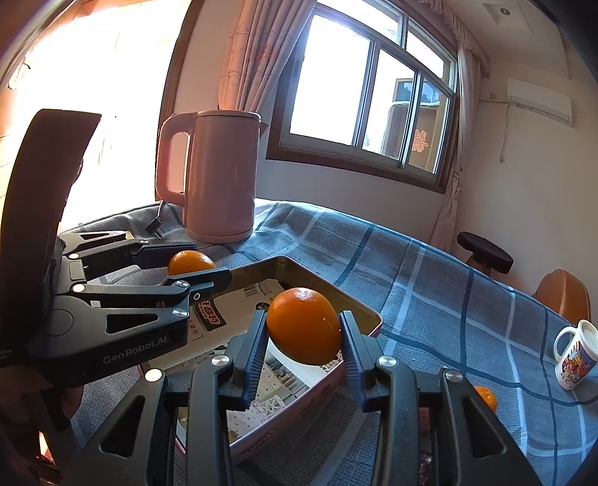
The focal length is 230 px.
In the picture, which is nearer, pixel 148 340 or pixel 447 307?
pixel 148 340

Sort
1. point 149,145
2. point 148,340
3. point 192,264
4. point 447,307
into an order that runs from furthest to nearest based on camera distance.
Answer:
point 149,145, point 447,307, point 192,264, point 148,340

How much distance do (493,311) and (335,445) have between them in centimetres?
33.5

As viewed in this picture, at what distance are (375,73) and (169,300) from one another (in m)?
1.681

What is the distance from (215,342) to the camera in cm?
19.8

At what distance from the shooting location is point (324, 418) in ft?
0.488

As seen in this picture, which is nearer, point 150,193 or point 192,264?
point 192,264

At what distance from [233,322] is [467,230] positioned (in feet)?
8.336

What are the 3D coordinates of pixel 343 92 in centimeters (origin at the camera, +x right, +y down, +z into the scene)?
(26.0, -102.1, 113.7)

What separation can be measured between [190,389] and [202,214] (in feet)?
1.153

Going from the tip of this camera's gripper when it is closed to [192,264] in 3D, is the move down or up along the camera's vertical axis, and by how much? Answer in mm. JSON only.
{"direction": "up", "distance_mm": 32}

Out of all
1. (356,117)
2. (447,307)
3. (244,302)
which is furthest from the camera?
(356,117)

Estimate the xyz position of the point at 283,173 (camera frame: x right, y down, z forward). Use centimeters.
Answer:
(-9.3, -43.9, 114.1)

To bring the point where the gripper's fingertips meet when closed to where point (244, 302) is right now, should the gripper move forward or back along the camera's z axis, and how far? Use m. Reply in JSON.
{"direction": "forward", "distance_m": 0.125}

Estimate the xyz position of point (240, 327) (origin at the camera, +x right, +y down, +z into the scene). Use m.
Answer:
(-0.063, 0.072, 0.222)

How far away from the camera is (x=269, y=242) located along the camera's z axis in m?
0.398

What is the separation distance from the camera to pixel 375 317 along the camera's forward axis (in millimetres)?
208

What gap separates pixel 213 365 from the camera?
0.073 m

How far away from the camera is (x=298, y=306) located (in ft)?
0.340

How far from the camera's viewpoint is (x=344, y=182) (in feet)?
4.413

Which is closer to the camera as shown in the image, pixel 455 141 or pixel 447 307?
pixel 447 307

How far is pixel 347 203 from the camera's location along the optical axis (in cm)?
143.4

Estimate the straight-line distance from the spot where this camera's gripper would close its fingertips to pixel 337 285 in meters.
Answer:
0.203

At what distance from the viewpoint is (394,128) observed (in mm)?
1453

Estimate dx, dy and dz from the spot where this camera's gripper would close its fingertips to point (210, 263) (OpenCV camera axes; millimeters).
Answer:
(-67, -32, 28)

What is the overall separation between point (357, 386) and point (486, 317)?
351 millimetres

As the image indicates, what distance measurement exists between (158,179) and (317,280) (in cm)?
32.0
